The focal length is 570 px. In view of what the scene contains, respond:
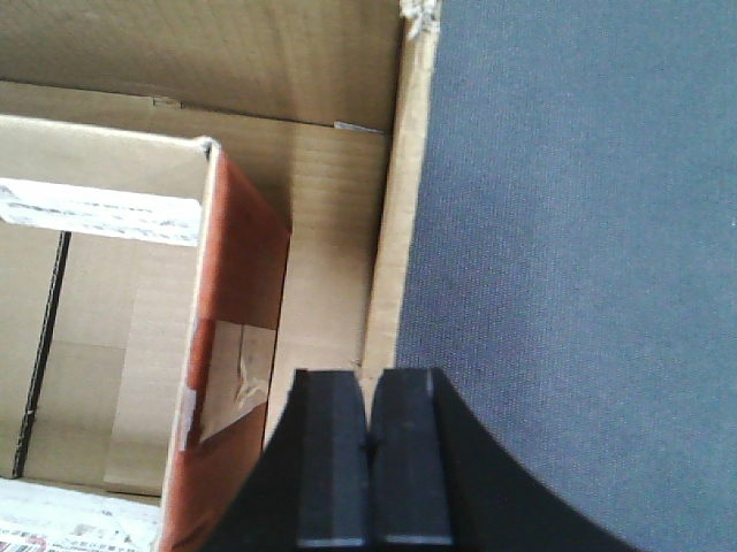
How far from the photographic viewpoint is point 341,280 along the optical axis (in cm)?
31.4

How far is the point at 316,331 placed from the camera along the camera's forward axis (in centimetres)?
31.2

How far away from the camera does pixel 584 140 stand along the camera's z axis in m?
0.34

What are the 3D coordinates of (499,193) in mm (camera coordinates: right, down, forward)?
(78, -39, 339)

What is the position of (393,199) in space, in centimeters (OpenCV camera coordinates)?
(0.6, -1.5, 14.0)

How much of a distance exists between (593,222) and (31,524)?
0.30 meters

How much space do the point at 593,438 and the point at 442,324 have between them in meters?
0.10

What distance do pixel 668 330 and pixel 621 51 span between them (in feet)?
0.56

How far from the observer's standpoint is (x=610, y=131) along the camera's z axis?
0.34 m

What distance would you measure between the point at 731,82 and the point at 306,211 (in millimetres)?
268

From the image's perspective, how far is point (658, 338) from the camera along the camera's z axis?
12.60 inches

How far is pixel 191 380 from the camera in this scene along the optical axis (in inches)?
6.53

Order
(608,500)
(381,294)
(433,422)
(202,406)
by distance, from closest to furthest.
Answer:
(433,422), (381,294), (202,406), (608,500)

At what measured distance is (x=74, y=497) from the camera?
223 mm

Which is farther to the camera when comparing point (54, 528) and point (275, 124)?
point (275, 124)

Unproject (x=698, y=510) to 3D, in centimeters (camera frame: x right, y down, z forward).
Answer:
(17.7, 13.5, 30.8)

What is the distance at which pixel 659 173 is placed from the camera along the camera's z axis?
336mm

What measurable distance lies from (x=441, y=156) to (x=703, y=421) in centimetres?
20.7

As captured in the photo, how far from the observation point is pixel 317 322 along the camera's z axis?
1.025 feet

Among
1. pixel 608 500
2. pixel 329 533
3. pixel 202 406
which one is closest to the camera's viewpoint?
pixel 329 533

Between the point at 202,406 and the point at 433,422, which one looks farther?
the point at 202,406

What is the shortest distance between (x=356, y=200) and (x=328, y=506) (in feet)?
0.84

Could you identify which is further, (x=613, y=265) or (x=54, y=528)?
(x=613, y=265)
